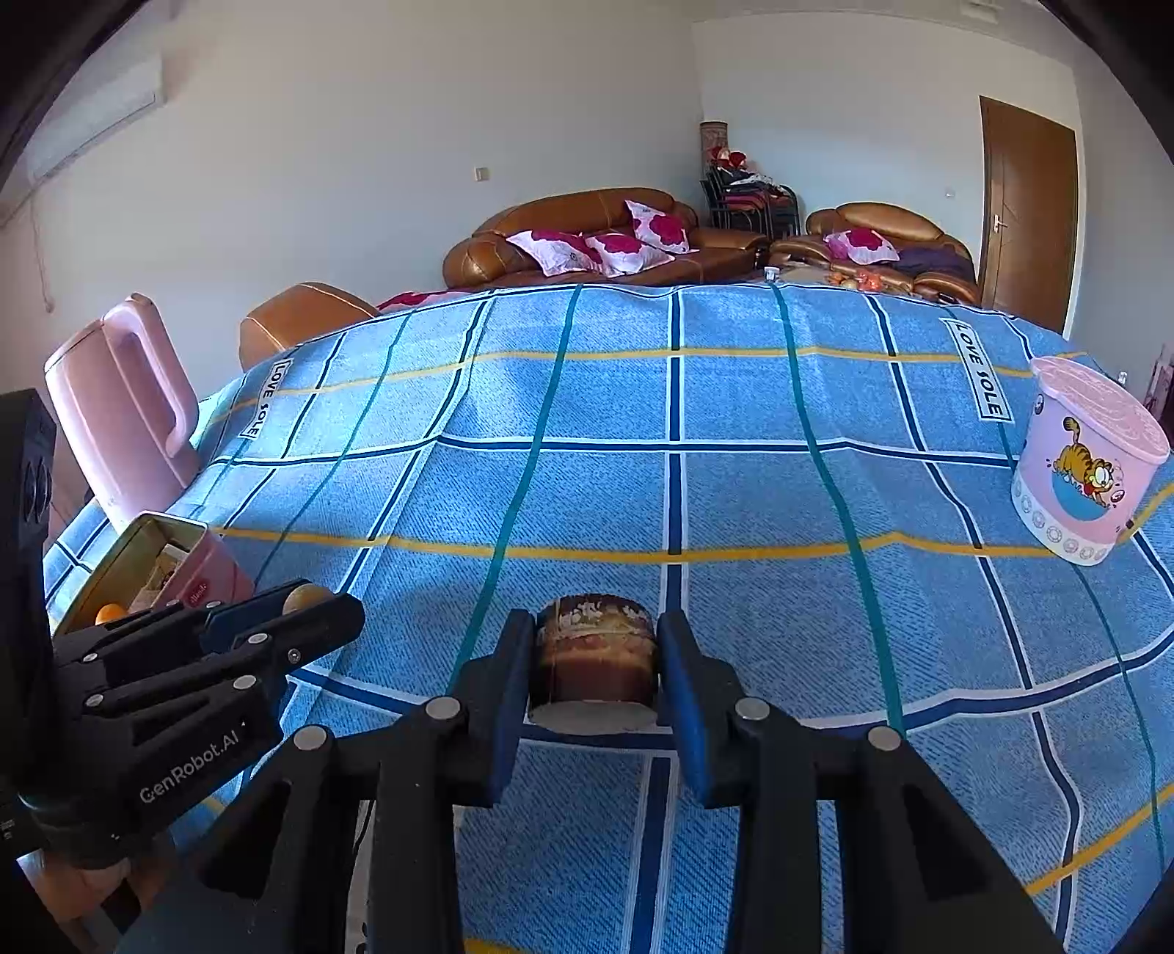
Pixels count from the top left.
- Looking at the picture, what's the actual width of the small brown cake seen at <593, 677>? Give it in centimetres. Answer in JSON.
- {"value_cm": 3.0}
